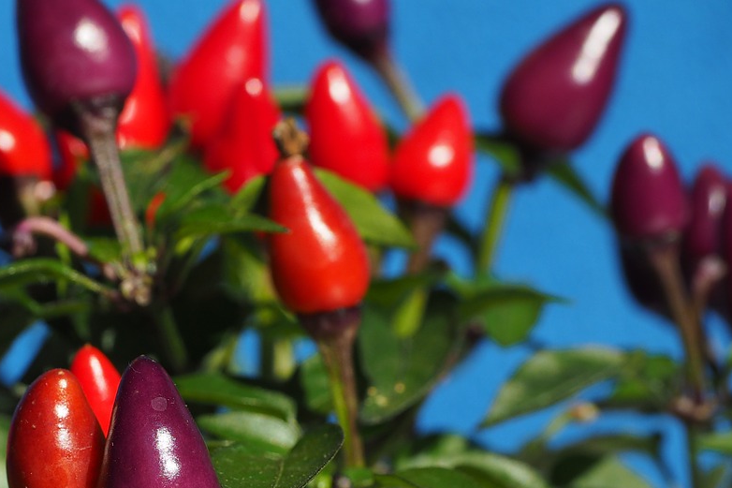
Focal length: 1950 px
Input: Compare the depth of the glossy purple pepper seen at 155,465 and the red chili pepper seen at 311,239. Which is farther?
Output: red chili pepper
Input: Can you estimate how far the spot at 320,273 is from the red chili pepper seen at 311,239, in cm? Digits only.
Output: 0.5
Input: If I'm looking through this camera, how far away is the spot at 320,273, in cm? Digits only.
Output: 26.7
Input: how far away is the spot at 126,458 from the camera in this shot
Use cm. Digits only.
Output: 22.0
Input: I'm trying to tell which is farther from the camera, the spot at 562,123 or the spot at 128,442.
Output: spot at 562,123
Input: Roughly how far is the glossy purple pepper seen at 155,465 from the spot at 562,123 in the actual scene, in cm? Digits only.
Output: 16.4
